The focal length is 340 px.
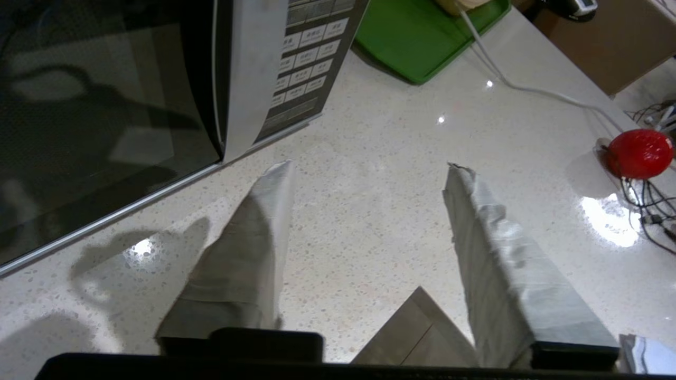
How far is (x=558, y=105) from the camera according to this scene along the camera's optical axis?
0.57 m

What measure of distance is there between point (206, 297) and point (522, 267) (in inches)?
3.10

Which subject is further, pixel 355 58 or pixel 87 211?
pixel 355 58

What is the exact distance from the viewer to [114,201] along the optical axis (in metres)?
0.26

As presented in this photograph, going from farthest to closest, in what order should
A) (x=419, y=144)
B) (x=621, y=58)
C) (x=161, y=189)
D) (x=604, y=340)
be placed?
(x=621, y=58) > (x=419, y=144) > (x=161, y=189) > (x=604, y=340)

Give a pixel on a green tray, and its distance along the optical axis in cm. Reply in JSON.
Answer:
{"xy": [422, 37], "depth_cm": 53.9}

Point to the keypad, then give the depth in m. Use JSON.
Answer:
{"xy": [306, 47], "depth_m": 0.248}

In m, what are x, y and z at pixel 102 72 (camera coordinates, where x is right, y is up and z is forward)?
(-0.117, 0.059, 0.167)

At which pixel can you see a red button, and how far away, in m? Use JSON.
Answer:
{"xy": [639, 153], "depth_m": 0.498}

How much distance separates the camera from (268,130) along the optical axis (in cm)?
31.9

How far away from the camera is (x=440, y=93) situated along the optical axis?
0.50 metres

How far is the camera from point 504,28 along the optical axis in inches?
24.30

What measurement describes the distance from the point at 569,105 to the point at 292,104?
51.8 centimetres

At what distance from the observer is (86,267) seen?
0.888ft

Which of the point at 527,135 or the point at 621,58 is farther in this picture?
the point at 621,58

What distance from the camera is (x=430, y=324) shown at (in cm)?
34.2

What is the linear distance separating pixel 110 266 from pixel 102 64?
0.597 ft

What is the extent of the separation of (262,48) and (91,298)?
0.771 feet

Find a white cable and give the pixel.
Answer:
[527,87]

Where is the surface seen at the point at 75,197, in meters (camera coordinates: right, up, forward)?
(-0.177, -0.003, 0.227)

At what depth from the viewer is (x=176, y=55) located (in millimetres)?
188
